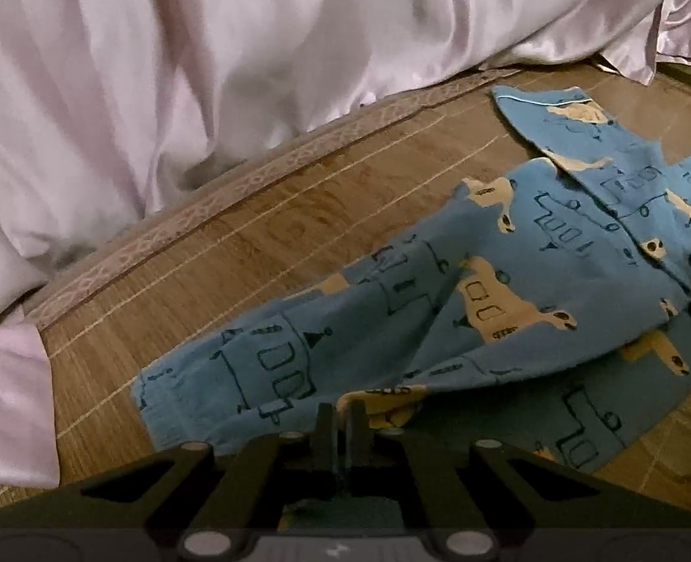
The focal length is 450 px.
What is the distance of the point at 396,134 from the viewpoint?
0.415 meters

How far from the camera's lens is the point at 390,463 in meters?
0.089

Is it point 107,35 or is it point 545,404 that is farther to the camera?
point 107,35

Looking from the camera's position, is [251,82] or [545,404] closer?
[545,404]

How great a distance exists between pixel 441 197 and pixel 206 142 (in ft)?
0.634

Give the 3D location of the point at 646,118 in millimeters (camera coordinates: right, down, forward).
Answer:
(380, -210, 449)

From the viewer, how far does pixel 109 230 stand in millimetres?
334

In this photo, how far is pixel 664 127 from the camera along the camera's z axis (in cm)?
43.5

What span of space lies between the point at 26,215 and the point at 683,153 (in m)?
0.637

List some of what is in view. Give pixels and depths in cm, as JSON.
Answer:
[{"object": "pants", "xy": [455, 322], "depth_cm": 22.4}, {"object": "pink sheet", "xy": [154, 39], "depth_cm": 30.0}, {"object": "woven mat", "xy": [245, 250], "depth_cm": 30.6}]

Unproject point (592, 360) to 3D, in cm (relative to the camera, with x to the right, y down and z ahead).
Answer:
(12.8, 4.0, 20.6)

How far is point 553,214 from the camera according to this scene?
0.968 ft

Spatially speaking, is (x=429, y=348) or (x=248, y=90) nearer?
(x=429, y=348)

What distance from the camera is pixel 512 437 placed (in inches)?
7.15

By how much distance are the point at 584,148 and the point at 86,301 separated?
45.7 centimetres

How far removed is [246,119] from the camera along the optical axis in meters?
0.362

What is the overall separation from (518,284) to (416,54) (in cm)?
35.1

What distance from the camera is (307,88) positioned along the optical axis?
39.4 centimetres
